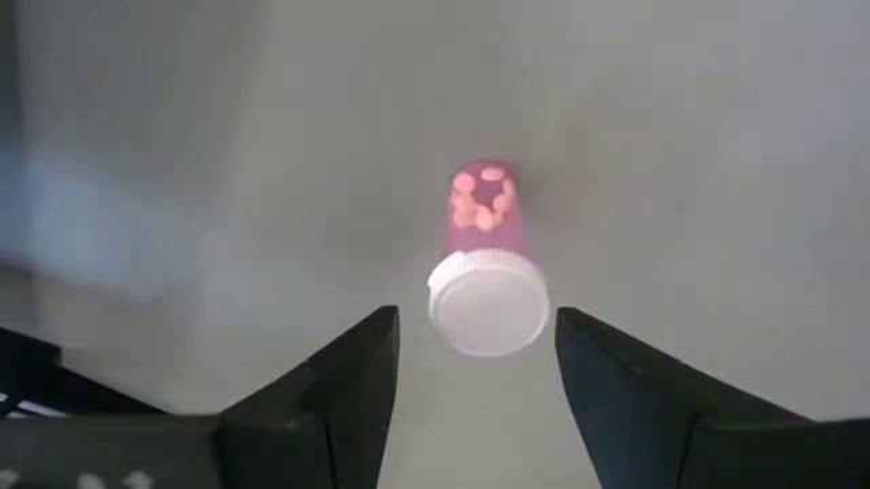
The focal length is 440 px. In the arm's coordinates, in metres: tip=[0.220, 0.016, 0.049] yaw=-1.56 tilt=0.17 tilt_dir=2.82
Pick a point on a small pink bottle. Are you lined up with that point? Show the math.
Small pink bottle: at (487, 285)
Going straight down, the gripper lands at: (479, 325)
Gap right in the picture ≈ 0.001 m
Gap up in the picture ≈ 0.017 m
Picture right, in the arm's axes = (cos(yaw), sin(yaw)) = (cos(-1.56), sin(-1.56)) = (0.011, -1.000)
Picture up, in the arm's axes = (-sin(yaw), cos(yaw)) = (1.000, 0.011)
Move = gap right × picture right + gap up × picture up = 0.001 × (0.011, -1.000) + 0.017 × (1.000, 0.011) = (0.017, -0.001) m
New position = tip + move = (0.220, 0.016) + (0.017, -0.001) = (0.237, 0.015) m
Distance to move = √(0.017² + (-0.001)²) = 0.017 m
Lined up (within 0.02 m)? 0.017 < 0.02, so yes
